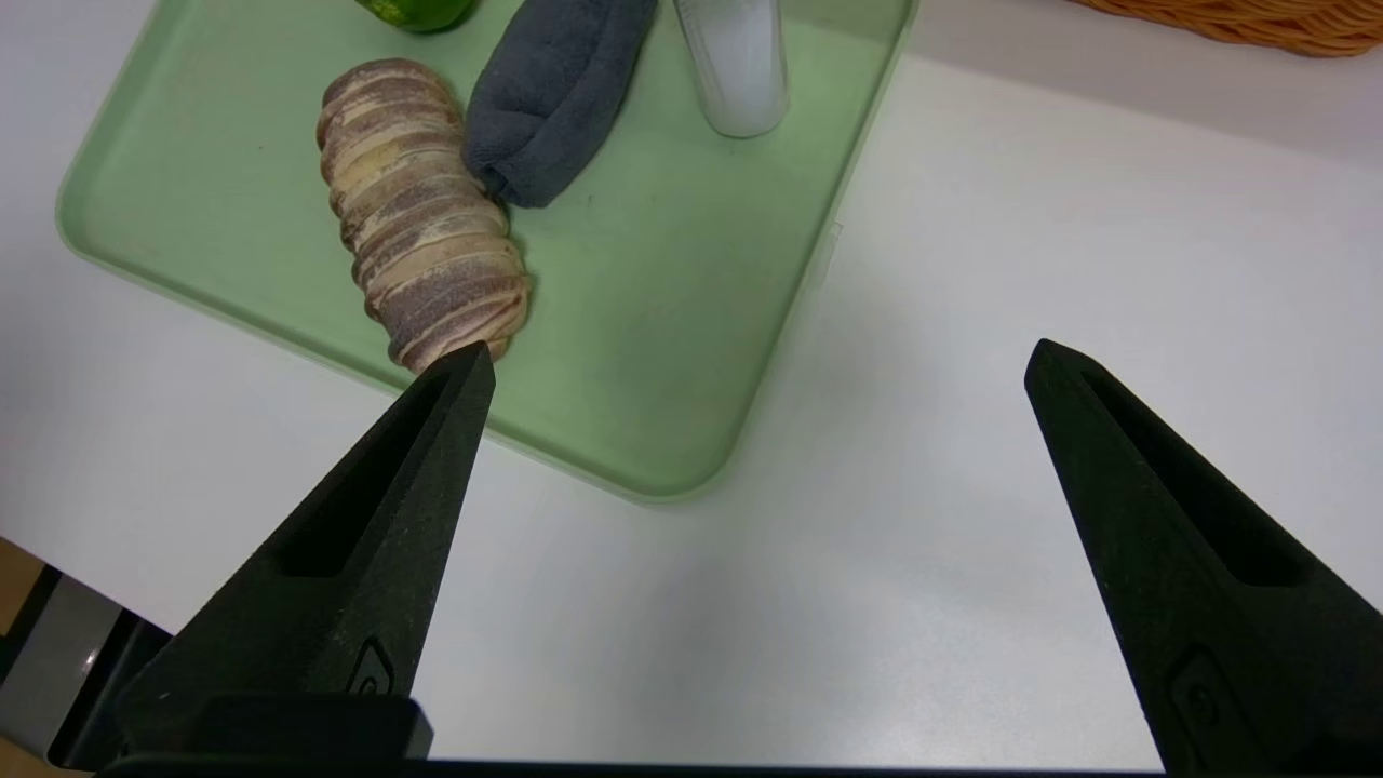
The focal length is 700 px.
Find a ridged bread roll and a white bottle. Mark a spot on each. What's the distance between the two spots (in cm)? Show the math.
Ridged bread roll: at (439, 277), depth ~ 28.1 cm
White bottle: at (751, 95), depth ~ 28.2 cm
Gap in the image plane ~ 14.5 cm
Depth gap = 28.2 - 28.1 = 0.1 cm
Distance = sqrt(gap in the image plane**2 + depth gap**2) = sqrt(14.5**2 + 0.1**2) = 14.5 cm
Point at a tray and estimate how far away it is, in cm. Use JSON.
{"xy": [670, 250], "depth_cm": 31.1}
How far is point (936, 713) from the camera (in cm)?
26.1
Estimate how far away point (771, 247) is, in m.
0.304
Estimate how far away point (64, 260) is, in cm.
36.8
